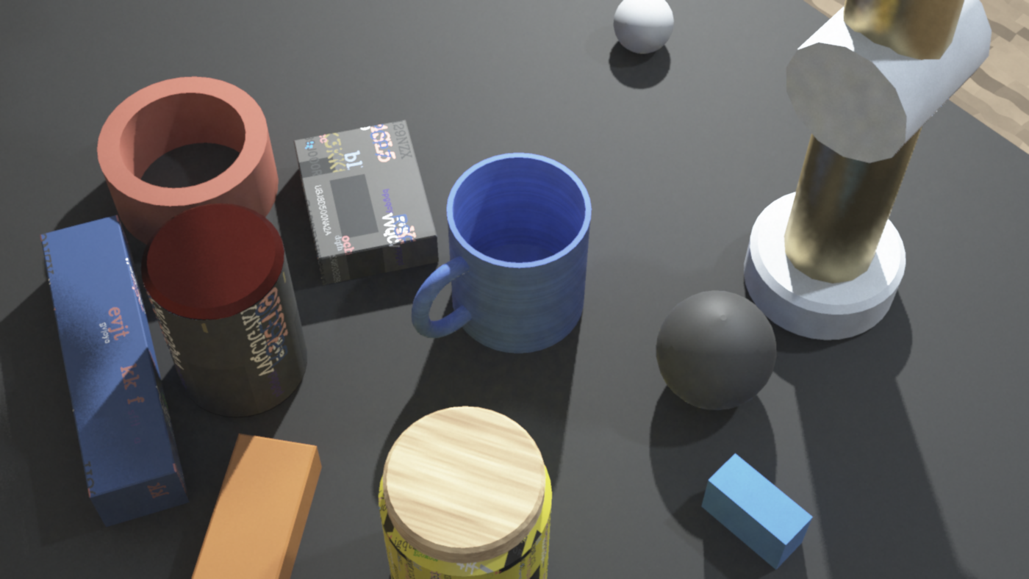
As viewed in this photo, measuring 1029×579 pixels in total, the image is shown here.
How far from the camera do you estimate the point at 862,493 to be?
0.77 meters

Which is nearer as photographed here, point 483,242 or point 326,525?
point 326,525

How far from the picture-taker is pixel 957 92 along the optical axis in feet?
7.04

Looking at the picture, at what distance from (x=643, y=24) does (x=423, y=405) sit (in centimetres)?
30.4

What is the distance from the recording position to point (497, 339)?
811mm

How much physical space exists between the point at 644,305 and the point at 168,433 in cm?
28.6

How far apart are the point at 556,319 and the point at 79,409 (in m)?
0.27

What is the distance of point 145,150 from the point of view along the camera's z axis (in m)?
0.89

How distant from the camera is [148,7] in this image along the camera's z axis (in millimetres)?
979

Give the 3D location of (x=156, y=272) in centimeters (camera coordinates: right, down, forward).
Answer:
(-18.3, -0.9, 71.7)

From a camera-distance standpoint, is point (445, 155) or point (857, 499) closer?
point (857, 499)

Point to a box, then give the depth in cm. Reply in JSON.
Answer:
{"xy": [112, 372], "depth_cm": 76.8}

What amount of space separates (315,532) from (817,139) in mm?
336

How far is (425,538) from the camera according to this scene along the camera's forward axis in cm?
63.0

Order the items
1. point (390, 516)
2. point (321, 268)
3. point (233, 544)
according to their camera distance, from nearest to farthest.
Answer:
point (390, 516)
point (233, 544)
point (321, 268)

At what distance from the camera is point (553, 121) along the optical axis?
921 millimetres

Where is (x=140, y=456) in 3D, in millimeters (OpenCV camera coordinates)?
(-197, 88, 739)

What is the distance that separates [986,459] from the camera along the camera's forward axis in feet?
2.56
